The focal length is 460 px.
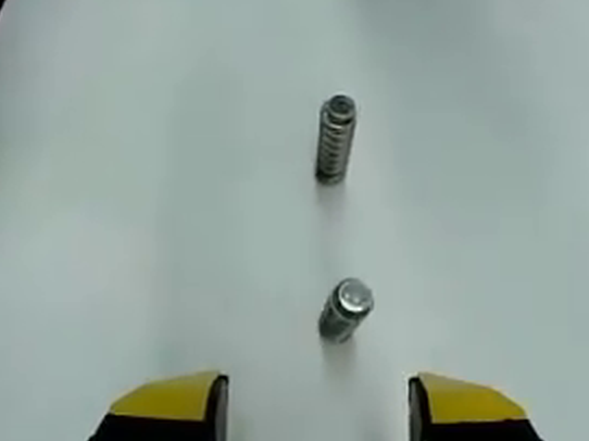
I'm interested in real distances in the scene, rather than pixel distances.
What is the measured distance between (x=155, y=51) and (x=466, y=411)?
0.878ft

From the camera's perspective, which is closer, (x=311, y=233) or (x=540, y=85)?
(x=311, y=233)

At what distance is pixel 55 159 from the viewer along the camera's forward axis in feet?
0.780

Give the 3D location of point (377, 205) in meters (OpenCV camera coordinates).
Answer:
(0.042, -0.008, 0.232)

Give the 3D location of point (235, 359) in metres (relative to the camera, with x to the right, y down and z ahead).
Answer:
(-0.026, 0.063, 0.199)

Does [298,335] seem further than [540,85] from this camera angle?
No

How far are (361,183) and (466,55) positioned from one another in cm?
12.8

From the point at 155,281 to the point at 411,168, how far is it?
0.474ft

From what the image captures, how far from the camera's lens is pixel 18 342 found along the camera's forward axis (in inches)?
7.71

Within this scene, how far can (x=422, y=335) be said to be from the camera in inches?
8.10

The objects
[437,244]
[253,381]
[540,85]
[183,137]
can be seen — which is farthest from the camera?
[540,85]

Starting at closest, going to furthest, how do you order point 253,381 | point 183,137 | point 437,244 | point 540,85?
point 253,381 < point 437,244 < point 183,137 < point 540,85

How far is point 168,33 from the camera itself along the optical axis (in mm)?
278

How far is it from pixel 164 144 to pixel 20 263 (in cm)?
10.3

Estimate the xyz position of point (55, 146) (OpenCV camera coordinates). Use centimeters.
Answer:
(-14.0, -4.1, 24.2)

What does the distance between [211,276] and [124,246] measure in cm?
4.7

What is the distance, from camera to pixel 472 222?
23.0 centimetres

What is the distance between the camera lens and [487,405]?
0.089 meters

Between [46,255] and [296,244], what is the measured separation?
0.427 ft

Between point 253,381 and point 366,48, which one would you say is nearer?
point 253,381

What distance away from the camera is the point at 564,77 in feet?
0.909

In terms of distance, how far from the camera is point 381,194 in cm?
23.5

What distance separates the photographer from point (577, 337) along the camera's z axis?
0.204 m
